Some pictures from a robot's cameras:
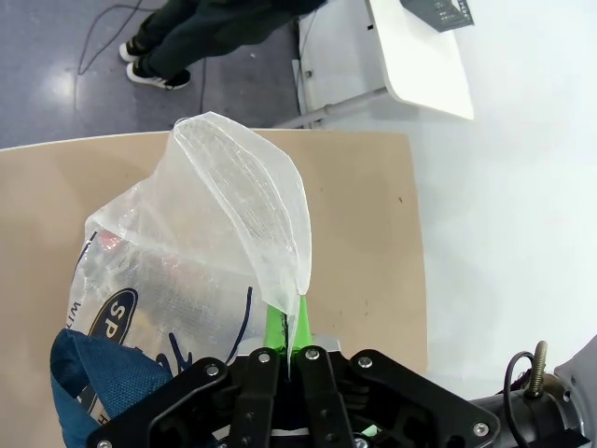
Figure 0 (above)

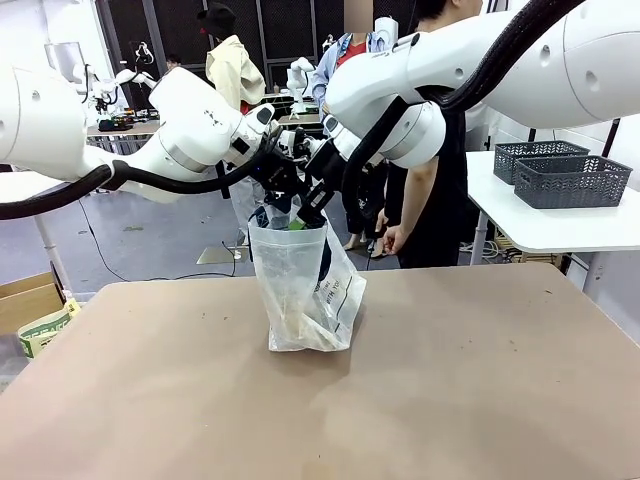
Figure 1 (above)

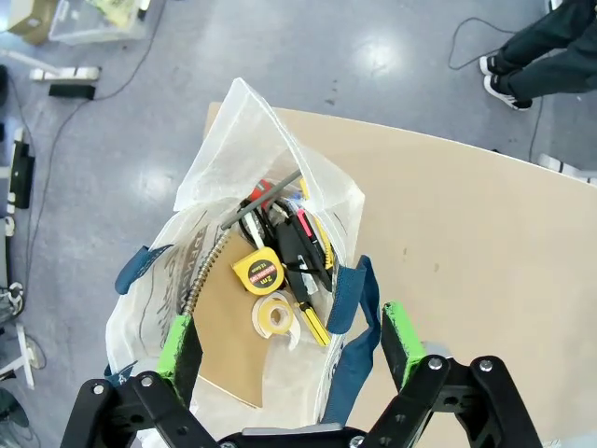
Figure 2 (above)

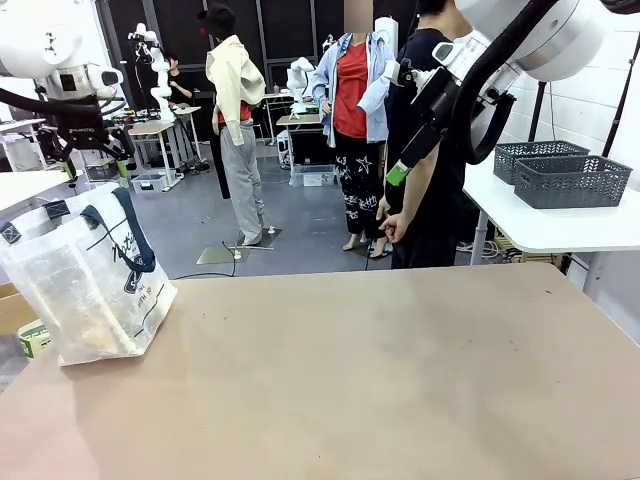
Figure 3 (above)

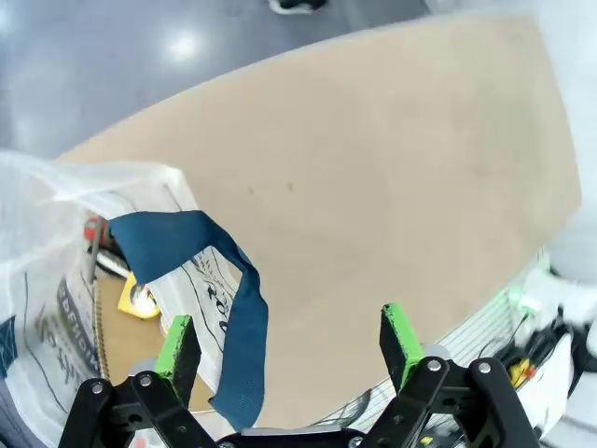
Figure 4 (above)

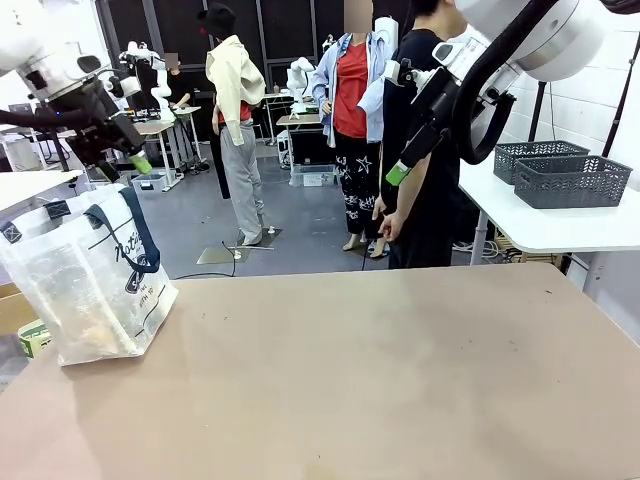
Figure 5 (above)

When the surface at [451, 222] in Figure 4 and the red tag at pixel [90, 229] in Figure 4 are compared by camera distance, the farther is the surface at [451, 222] in Figure 4.
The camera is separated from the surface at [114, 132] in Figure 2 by 140.0 cm.
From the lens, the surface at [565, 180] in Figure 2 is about 44.6 cm away.
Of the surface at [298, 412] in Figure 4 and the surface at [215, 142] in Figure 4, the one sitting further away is the surface at [298, 412] in Figure 4.
